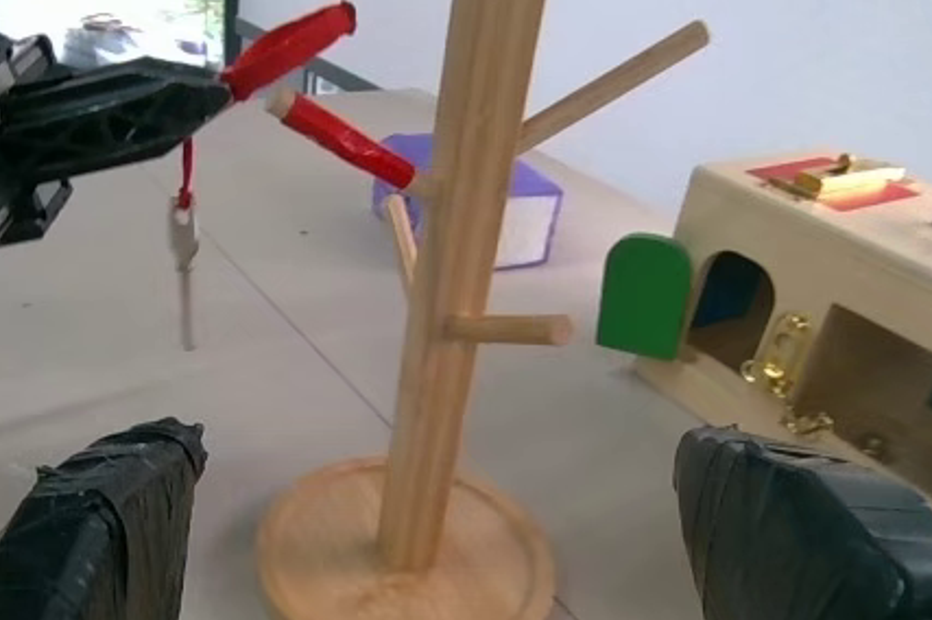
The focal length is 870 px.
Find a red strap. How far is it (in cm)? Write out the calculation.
Pixel: (287, 46)
Opposite edges: (228, 82), (354, 8)
Size in pixels = sqrt((354 - 228)^2 + (82 - 8)^2) = 146 px
Real size ≈ 4.5 cm
Depth = focal length * real size / size in pixels = 870 * 4.5 / 146 = 26.8 cm
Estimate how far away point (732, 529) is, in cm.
8.5
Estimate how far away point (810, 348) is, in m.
0.418
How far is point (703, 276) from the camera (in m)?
0.467
